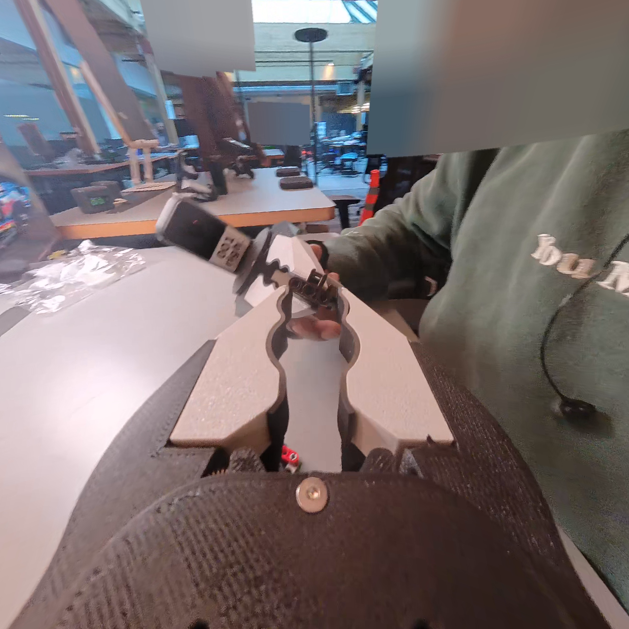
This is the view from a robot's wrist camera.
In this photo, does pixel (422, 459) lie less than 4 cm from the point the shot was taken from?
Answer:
Nope.
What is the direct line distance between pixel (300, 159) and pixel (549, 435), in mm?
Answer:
3013 mm.
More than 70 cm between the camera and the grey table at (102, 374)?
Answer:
Nope.
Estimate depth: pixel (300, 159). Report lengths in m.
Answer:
2.672 m.
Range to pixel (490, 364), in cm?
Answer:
21.2 cm.
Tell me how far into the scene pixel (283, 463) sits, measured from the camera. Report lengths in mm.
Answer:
199 mm.
